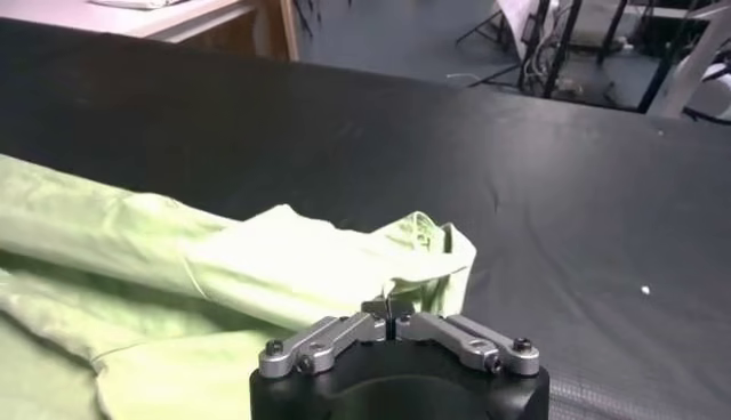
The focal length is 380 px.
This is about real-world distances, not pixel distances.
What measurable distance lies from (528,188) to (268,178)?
262mm

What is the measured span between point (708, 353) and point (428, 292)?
0.610 feet

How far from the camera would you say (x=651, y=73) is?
2670 millimetres

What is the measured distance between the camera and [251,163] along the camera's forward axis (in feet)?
1.331

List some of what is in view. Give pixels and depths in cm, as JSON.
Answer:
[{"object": "shirt", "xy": [229, 274], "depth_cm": 23.4}]

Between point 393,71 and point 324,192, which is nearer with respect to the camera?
point 324,192

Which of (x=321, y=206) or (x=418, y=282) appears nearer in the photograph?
(x=418, y=282)

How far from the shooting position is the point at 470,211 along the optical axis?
0.348 metres

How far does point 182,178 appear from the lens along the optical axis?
15.23 inches

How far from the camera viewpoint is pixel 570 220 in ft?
1.118

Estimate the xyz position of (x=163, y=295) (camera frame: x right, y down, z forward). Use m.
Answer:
(-0.146, 0.056, 0.269)

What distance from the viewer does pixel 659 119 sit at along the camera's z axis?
48.2 cm

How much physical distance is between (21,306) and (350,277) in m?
0.221

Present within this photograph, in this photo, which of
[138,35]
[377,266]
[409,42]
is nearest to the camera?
[377,266]

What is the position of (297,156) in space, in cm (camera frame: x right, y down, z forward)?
(-7.7, -6.6, 41.5)

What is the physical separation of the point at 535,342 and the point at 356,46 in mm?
3227

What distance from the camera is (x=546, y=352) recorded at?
0.247 meters

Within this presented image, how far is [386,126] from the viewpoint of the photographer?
46.3 cm
